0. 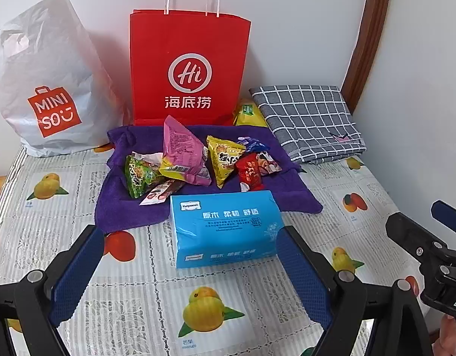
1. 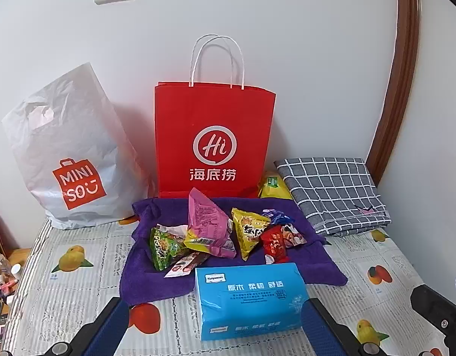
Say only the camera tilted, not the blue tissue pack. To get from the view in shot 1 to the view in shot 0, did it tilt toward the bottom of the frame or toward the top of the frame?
Toward the bottom of the frame
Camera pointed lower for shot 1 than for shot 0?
No
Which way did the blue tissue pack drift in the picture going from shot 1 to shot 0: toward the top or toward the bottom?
Toward the top
